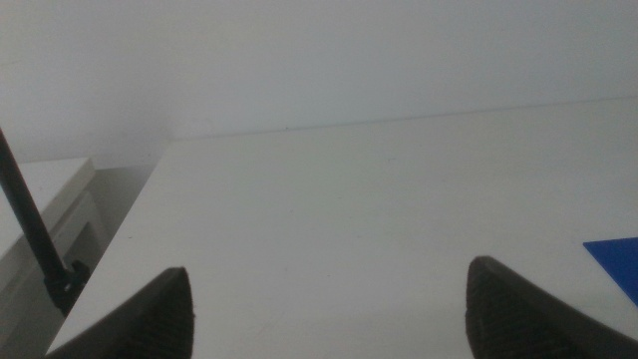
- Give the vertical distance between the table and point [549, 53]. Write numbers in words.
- seven centimetres
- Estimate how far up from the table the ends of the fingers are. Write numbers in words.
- sixteen centimetres
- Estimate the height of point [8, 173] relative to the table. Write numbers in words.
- nine centimetres
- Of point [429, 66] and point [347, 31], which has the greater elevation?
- point [347, 31]
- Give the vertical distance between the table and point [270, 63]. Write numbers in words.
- ten centimetres
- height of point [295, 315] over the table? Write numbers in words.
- zero centimetres
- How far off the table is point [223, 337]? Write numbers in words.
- zero centimetres
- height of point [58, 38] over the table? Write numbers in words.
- sixteen centimetres
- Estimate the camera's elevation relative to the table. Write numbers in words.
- twenty-five centimetres
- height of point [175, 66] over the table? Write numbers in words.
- eleven centimetres
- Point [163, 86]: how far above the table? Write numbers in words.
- nine centimetres
